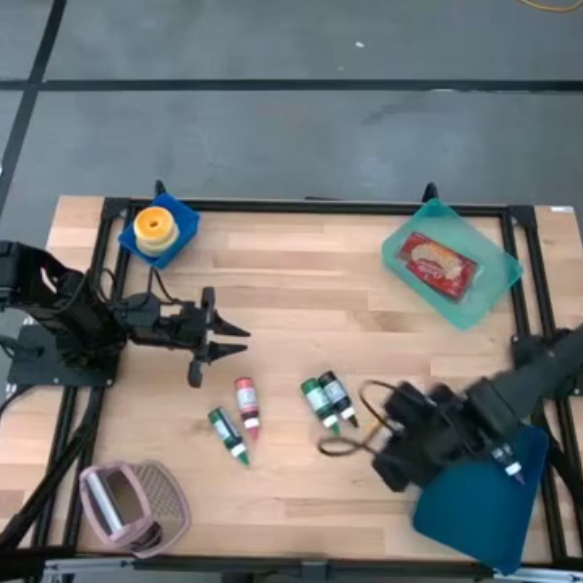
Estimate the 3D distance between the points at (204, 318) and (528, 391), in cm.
56.3
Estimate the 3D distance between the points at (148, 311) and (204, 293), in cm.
13.1
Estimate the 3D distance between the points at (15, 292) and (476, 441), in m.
0.63
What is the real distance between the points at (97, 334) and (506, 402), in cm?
65.3
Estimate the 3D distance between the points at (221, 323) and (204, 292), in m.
0.07
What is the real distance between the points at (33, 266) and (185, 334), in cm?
26.2
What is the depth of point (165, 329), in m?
0.92
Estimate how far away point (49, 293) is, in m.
0.79
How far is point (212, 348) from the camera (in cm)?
91.5
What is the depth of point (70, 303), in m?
0.75
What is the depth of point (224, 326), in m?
0.95
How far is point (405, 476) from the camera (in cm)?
73.2
